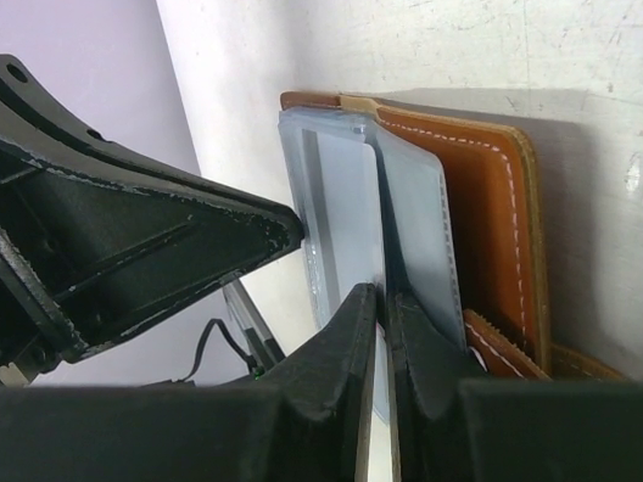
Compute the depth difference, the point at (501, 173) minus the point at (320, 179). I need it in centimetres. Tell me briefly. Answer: -8.1 centimetres.
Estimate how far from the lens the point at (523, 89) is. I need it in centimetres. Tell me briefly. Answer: Roughly 8.9 centimetres from the viewpoint.
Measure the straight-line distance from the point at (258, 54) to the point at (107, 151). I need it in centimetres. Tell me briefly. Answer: 9.5 centimetres
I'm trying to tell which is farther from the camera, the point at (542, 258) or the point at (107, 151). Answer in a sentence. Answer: The point at (107, 151) lies farther out.
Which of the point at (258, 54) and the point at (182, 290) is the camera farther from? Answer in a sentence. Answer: That would be the point at (258, 54).
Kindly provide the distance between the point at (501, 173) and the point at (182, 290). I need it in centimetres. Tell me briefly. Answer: Roughly 13.5 centimetres in a straight line.
